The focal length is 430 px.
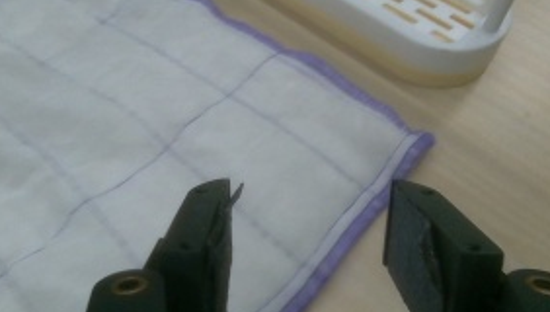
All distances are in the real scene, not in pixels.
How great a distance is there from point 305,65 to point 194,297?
0.582ft

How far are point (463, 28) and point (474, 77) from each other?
27 mm

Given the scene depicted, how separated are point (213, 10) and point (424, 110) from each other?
133mm

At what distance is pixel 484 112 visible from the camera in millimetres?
212

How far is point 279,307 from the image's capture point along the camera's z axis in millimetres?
157

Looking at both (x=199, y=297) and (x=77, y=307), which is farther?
(x=77, y=307)

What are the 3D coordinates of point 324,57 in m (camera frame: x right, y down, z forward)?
(0.027, -0.053, 0.232)

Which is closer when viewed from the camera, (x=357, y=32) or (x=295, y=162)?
(x=295, y=162)

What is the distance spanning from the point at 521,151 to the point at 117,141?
190 mm

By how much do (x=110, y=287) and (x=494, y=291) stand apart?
6.2 centimetres

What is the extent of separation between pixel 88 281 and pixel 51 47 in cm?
14.2

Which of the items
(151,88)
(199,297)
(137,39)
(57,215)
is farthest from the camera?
(137,39)

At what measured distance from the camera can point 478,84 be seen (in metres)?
0.221

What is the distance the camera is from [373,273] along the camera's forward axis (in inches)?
6.49

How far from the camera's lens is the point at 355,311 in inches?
6.17

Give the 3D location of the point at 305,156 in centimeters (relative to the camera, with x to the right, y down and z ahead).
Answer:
(1.4, 0.1, 19.6)

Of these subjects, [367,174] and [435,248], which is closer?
[435,248]

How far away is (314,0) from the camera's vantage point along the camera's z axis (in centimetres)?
23.5

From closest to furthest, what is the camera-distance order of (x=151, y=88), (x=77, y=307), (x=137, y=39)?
(x=77, y=307), (x=151, y=88), (x=137, y=39)

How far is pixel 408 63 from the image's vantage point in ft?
0.700

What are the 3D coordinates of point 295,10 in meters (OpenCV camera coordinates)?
(0.012, -0.084, 0.251)

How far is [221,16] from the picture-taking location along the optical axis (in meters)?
0.251

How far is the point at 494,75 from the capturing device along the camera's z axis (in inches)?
8.88
